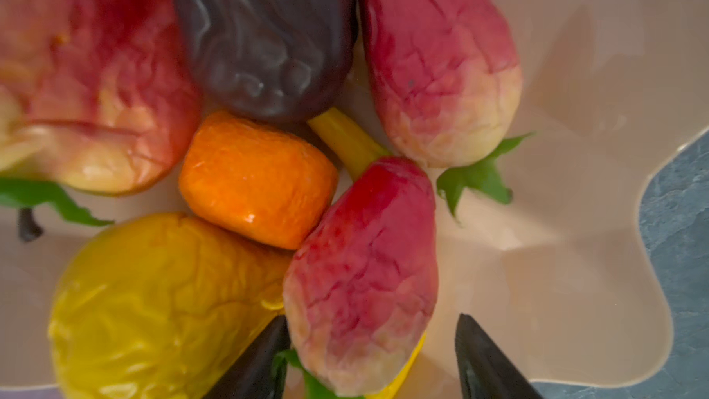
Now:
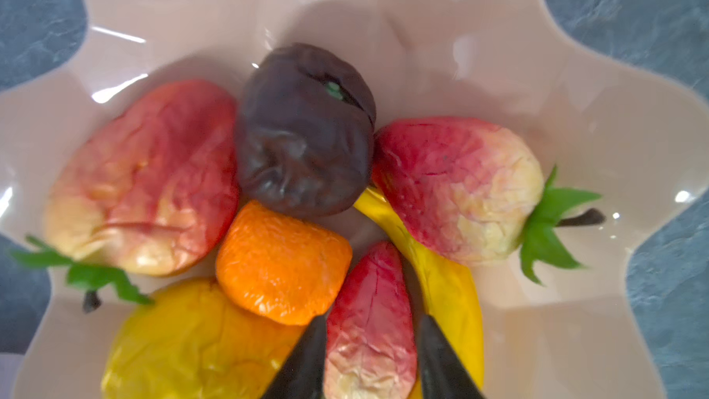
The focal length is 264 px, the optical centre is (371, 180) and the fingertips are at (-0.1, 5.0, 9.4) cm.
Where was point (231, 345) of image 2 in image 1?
[211, 285]
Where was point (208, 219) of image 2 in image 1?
[169, 121]
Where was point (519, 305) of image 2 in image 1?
[518, 245]
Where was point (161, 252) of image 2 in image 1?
[114, 160]
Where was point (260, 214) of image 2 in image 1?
[227, 116]
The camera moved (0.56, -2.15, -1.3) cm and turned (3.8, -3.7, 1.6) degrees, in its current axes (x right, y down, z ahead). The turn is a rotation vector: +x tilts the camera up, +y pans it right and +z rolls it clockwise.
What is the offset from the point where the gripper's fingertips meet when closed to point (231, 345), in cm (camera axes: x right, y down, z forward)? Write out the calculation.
Same point in image 1: (211, 285)
Lens distortion: small, but non-square pixels can throw off triangulation
Depth by eye ≈ 9.5 cm
Right of the camera ≈ -5.1 cm
Down from the camera ≈ 5.6 cm
Offset = (right, down, depth) − fingertips = (-5.1, 5.6, 9.5) − (-0.1, 5.0, 9.4) = (-5.0, 0.6, 0.1) cm
Between the fingers? maybe
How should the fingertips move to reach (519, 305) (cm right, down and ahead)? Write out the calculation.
Same point in image 1: (518, 245)
Lens distortion: small, but non-square pixels can throw off triangulation
Depth by eye ≈ 13.6 cm
Right of the camera ≈ 7.6 cm
Down from the camera ≈ 6.0 cm
Offset = (right, down, depth) − fingertips = (7.6, 6.0, 13.6) − (-0.1, 5.0, 9.4) = (7.7, 1.0, 4.2) cm
Between the fingers? no
